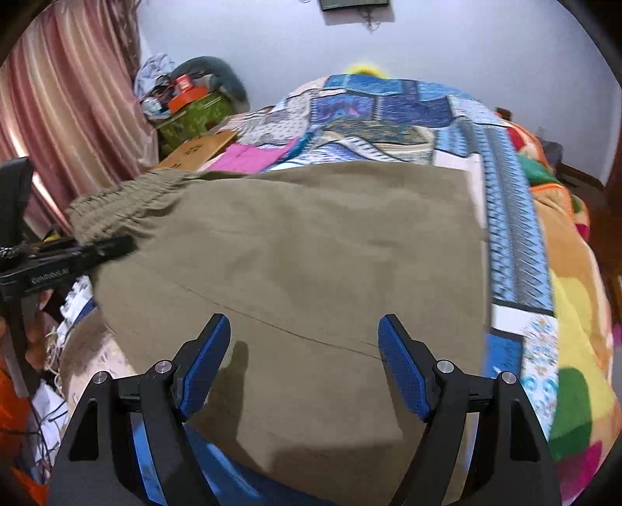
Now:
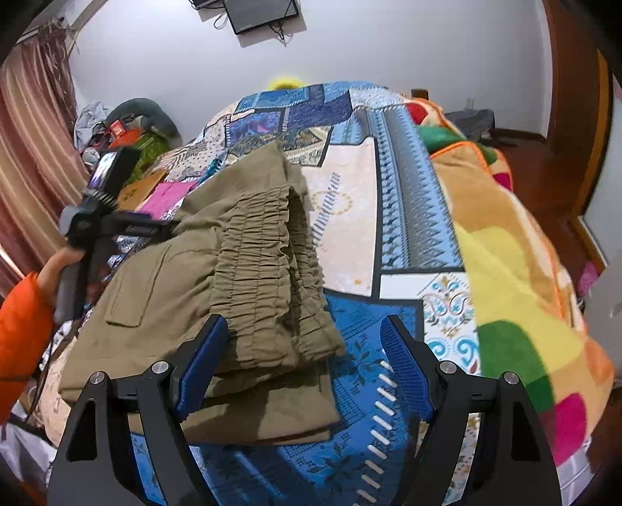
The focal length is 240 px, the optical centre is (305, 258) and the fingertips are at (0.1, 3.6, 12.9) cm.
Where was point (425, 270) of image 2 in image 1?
[529, 308]
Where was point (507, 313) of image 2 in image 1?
[576, 362]
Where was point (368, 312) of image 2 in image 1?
[483, 340]
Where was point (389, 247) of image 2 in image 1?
[499, 276]
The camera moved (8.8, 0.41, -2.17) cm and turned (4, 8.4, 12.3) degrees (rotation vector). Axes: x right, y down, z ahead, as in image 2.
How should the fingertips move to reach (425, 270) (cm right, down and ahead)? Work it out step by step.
Same point in image 1: (529, 308)
Lens distortion: too large to triangulate
Depth by eye: about 20.4 cm
Right of the camera: about 11.2 cm
Down from the camera: about 1.1 cm
From the fingertips = (right, down, depth) - fingertips = (11.2, 1.1, 20.4) - (0.1, 3.6, 12.9) = (11.1, -2.5, 7.5) cm
Between the fingers? no
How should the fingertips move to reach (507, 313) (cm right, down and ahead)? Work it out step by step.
Same point in image 1: (576, 362)
Lens distortion: too large to triangulate
Depth by eye: about 14.8 cm
Right of the camera: about 17.4 cm
Down from the camera: about 4.8 cm
From the fingertips = (right, down, depth) - fingertips = (17.4, 4.8, 14.8) - (0.1, 3.6, 12.9) = (17.3, 1.2, 1.9) cm
Between the fingers? no
